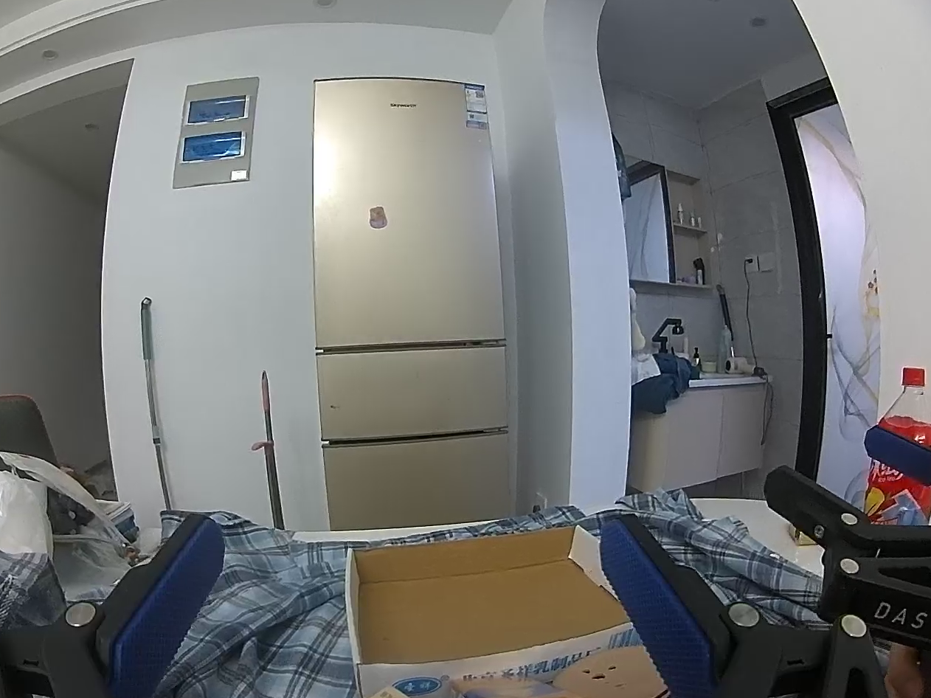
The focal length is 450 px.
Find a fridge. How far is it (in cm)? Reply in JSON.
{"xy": [412, 351], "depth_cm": 121.5}
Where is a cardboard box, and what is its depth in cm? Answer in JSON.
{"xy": [518, 604], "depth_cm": 36.8}
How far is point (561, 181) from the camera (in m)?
1.336
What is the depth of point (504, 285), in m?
1.797
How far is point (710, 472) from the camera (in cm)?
150.9
